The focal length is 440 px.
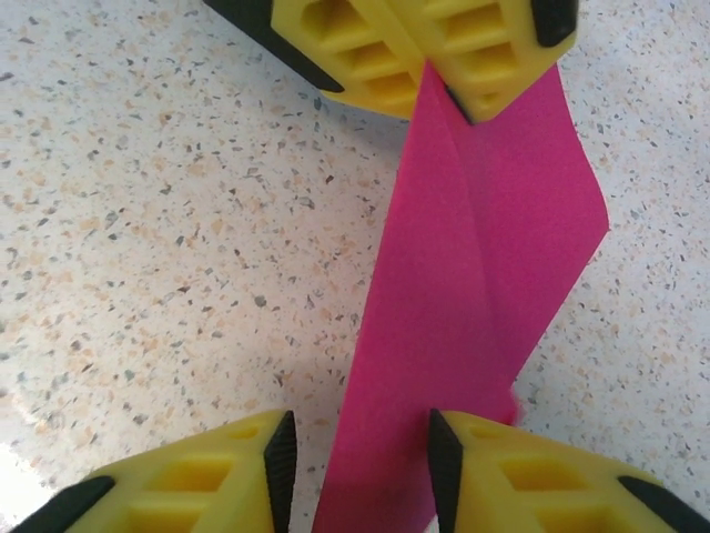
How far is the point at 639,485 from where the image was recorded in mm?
59

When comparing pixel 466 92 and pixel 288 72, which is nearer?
pixel 466 92

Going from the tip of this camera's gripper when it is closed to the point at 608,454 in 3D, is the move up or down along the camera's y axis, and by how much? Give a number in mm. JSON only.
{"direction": "down", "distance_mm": 30}

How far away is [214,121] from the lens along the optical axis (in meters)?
0.146

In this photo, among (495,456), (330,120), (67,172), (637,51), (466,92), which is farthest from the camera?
(637,51)

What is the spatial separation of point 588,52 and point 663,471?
0.177 metres

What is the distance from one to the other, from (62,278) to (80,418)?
1.56 inches

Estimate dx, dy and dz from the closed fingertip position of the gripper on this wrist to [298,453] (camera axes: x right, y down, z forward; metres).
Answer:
(-0.018, 0.019, 0.034)

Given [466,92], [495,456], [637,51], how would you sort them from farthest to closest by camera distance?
[637,51] > [466,92] > [495,456]

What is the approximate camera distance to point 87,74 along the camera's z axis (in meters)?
0.139

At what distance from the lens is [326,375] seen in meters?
0.135

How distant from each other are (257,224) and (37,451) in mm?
85

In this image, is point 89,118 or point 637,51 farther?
point 637,51

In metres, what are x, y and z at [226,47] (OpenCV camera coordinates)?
(-0.046, -0.080, 0.153)

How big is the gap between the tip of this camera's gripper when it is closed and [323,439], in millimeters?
42

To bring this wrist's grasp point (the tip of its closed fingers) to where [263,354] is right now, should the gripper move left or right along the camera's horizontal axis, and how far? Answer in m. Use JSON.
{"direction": "left", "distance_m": 0.030}

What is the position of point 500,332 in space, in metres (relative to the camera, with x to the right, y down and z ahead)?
(0.047, 0.020, 0.143)

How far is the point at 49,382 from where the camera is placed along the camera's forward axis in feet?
0.382

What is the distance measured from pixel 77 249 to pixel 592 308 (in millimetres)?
177

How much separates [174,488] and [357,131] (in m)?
0.127

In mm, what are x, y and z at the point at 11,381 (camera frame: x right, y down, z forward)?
(-92, 29, 114)

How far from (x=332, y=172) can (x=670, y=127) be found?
16.4 cm

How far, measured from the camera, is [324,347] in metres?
0.137

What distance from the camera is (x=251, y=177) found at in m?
0.144

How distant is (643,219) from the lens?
0.181 metres

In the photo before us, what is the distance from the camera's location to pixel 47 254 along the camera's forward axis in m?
0.124
